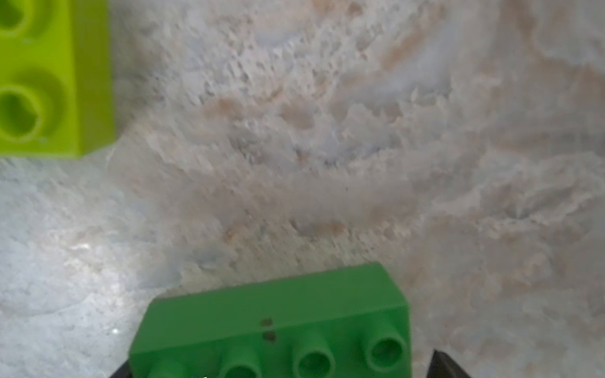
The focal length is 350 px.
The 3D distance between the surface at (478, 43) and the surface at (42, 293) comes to thirteen centimetres.
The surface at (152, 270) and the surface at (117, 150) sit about three centimetres from each other.
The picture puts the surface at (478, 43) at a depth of nine centimetres.
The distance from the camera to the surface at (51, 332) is ten centimetres.
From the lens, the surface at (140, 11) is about eight centimetres away.
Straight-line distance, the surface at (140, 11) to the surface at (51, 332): eight centimetres.
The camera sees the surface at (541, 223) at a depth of eleven centimetres.
